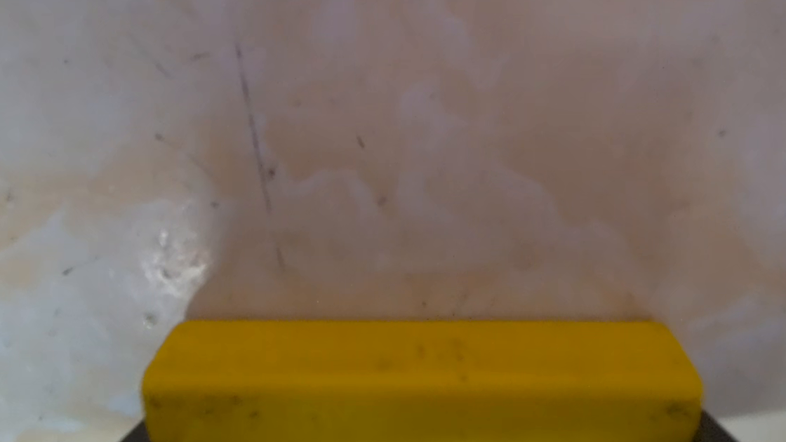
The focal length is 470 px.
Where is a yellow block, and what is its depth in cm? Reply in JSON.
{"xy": [323, 414], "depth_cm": 7.6}
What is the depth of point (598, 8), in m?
0.070
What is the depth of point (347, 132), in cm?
7.7
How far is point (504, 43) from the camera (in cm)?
7.2
